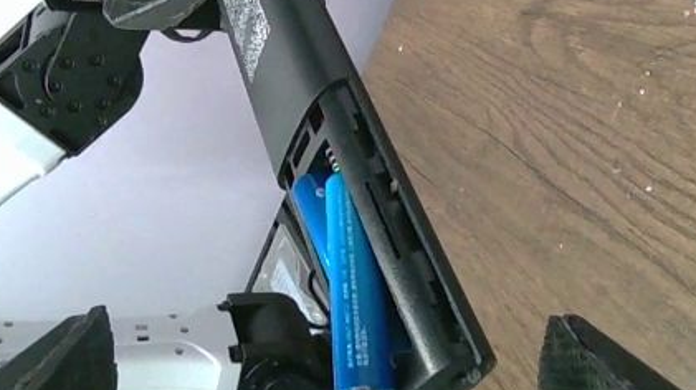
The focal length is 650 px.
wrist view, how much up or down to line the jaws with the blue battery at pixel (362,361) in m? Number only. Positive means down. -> 0.011
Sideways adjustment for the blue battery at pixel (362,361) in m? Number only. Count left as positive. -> -0.002
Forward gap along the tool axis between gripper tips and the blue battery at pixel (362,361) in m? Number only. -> 0.009
